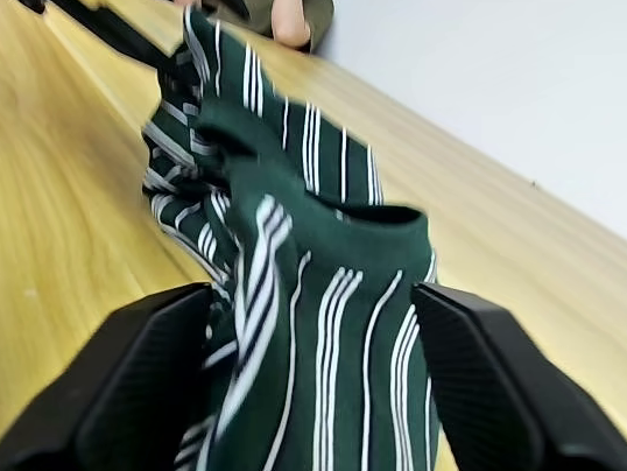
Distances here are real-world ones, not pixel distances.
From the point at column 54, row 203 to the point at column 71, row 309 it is 2.9 inches.
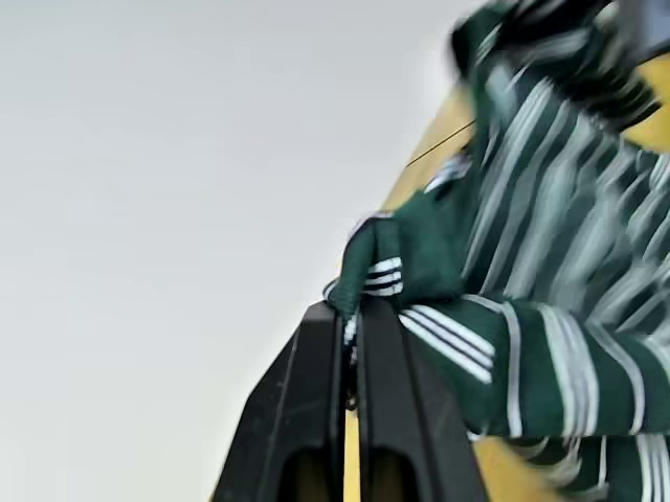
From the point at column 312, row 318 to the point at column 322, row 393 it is 0.8 inches.
